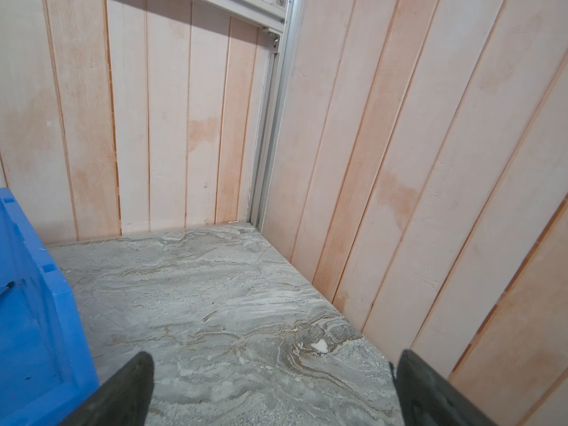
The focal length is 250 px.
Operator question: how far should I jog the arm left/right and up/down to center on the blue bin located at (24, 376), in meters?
Left by 0.222 m, then down by 0.131 m

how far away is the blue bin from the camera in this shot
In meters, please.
Roughly 0.226 m

